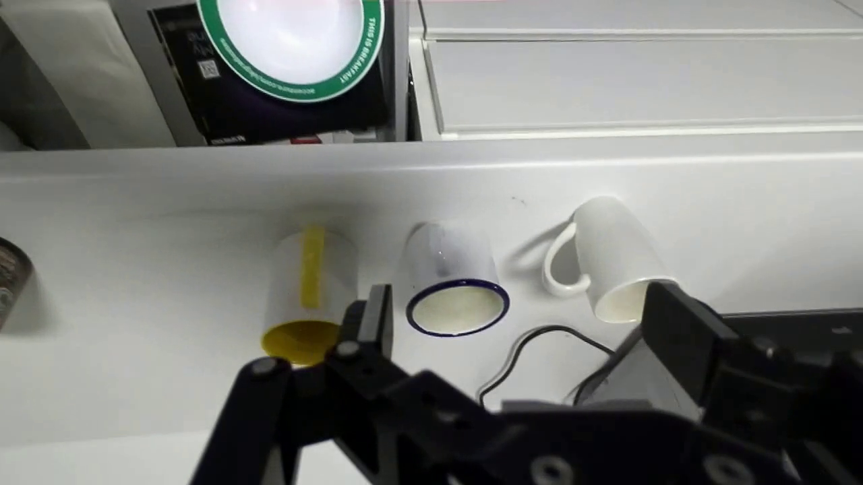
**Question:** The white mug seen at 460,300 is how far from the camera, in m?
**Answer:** 0.414

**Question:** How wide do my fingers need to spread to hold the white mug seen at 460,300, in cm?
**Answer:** 7.5

